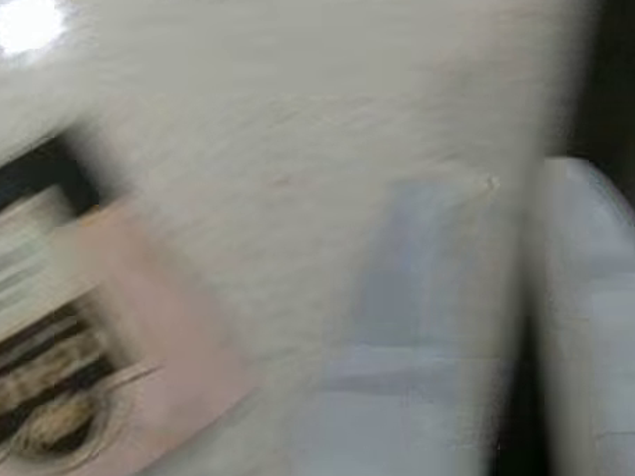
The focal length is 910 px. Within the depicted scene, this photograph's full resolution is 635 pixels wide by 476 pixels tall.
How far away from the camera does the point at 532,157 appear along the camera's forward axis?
0.850ft

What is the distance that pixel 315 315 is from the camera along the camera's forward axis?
253 mm

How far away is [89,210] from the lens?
25.8 centimetres

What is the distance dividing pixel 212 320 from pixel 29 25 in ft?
0.332

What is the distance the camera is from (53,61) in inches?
10.58

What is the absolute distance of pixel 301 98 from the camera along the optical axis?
0.265 metres

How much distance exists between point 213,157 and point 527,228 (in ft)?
0.299

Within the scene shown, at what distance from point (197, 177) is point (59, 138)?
0.040m

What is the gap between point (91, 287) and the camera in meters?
0.252

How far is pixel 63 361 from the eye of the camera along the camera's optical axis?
24.7 cm

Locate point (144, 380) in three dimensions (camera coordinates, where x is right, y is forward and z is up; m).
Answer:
(-0.046, 0.246, -0.038)

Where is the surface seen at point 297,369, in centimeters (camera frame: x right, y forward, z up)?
(-0.5, 25.0, -3.6)

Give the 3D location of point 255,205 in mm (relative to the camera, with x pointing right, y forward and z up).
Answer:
(-17, 259, 9)

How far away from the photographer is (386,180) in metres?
0.259

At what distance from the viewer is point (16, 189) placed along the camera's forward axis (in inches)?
10.21

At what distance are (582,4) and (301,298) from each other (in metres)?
0.121

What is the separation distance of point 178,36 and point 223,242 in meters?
0.062
